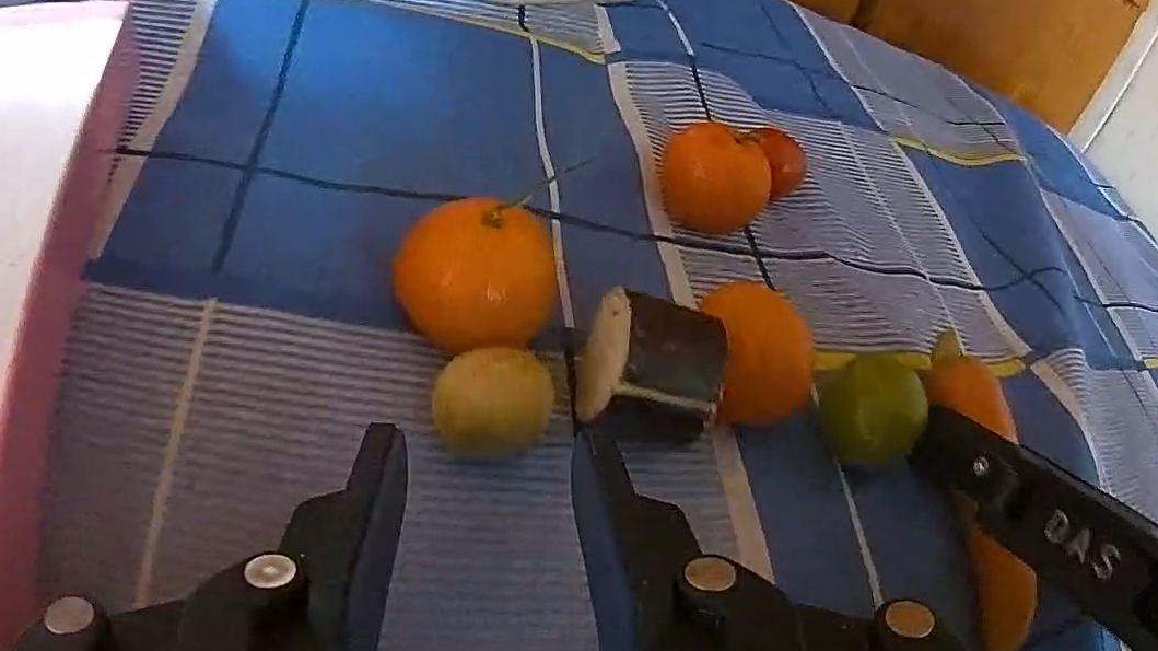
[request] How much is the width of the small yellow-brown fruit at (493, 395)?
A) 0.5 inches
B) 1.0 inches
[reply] B)
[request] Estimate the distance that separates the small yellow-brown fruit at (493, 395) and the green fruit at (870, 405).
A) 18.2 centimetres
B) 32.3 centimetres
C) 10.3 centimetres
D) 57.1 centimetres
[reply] C)
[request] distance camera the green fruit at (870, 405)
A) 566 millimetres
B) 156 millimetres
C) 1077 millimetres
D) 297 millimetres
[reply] B)
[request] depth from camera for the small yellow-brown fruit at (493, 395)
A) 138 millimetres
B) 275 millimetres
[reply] A)
